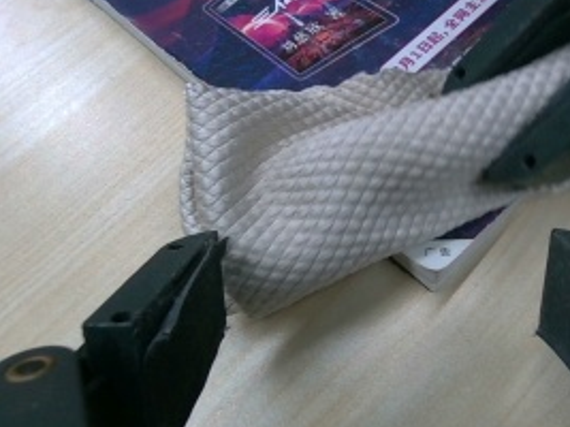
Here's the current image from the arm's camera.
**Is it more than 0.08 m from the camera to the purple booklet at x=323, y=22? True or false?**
True

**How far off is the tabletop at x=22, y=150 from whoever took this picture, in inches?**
The tabletop at x=22, y=150 sits about 7 in away.

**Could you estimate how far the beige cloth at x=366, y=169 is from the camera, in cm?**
It's about 10 cm away.

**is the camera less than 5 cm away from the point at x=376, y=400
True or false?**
False

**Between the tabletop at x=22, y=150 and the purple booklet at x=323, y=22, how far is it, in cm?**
Roughly 12 cm.

